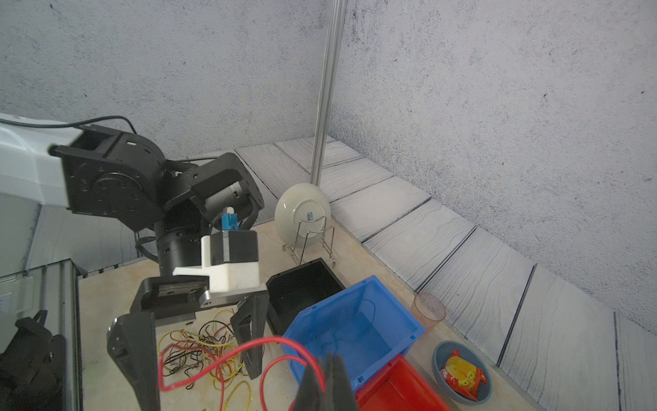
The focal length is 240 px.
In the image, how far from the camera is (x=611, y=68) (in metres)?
0.36

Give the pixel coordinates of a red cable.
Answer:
[245,346]

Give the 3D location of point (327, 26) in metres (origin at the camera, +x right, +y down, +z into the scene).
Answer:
(-0.003, -0.450, 0.694)

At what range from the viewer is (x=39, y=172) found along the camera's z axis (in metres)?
0.19

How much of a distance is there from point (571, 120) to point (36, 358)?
2.870ft

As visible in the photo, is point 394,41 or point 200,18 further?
point 394,41

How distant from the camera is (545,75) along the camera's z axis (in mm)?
413

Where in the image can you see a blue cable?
(374,310)

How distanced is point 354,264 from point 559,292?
0.44m

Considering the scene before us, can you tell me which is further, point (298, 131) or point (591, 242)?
point (298, 131)

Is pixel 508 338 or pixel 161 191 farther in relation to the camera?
pixel 508 338

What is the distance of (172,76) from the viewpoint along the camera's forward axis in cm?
52.7

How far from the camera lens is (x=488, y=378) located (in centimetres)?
47.0

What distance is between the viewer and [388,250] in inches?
29.22

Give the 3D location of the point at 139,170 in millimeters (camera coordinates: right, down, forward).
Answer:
(-163, -28, 210)

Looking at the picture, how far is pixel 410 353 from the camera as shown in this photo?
0.53 meters

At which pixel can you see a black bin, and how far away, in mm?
[302,277], 591 mm

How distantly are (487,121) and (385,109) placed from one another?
0.24 m

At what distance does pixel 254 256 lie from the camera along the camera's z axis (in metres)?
0.20

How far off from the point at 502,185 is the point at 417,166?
18.7 cm
